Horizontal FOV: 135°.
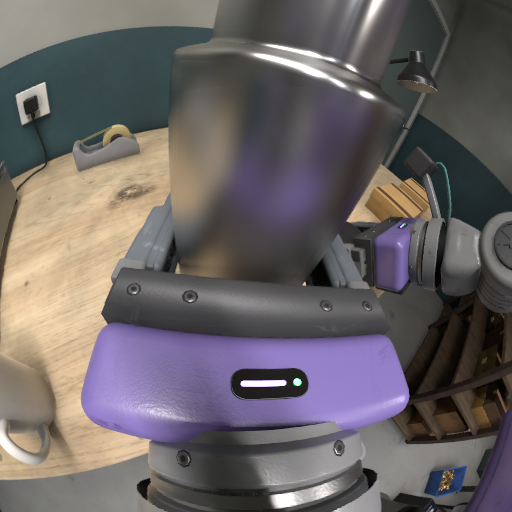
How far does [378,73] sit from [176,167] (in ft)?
0.205

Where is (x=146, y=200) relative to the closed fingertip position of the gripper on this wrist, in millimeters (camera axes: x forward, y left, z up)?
(166, 170, 59)

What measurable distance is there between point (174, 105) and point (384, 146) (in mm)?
55

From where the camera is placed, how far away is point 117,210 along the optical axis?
0.291 meters

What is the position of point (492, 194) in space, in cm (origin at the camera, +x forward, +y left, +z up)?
(92.1, -184.6, 48.0)

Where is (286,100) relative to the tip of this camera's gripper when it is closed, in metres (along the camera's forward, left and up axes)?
(-0.118, -0.013, -0.003)

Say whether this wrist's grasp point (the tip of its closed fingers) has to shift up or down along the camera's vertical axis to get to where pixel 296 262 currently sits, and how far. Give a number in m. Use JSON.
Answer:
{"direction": "down", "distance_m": 0.034}

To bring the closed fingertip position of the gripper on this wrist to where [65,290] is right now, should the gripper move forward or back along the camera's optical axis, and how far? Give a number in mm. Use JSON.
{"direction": "forward", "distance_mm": 46}

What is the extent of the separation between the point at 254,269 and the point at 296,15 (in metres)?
0.073

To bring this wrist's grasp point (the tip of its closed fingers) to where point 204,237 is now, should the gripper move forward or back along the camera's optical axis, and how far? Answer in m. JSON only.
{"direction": "back", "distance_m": 0.082}

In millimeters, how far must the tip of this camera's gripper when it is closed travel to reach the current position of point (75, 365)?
234

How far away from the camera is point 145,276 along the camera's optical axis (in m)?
0.062

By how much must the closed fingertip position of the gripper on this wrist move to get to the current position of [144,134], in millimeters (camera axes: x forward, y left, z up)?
(320, 292, 295)

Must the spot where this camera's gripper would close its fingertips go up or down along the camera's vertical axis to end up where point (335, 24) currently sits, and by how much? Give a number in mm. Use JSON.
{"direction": "up", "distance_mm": 16}

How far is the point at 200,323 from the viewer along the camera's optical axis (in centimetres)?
5.5

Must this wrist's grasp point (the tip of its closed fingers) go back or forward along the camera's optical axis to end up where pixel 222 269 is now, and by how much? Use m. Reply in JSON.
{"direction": "back", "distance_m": 0.074}

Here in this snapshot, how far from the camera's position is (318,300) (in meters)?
0.069

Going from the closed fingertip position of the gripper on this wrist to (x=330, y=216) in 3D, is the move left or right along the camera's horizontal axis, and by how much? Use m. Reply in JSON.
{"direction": "right", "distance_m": 0.029}

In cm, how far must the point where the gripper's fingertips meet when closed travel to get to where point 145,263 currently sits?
8.8

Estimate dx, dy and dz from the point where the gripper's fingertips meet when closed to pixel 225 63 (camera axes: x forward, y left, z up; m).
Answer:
(-0.121, -0.002, 0.004)
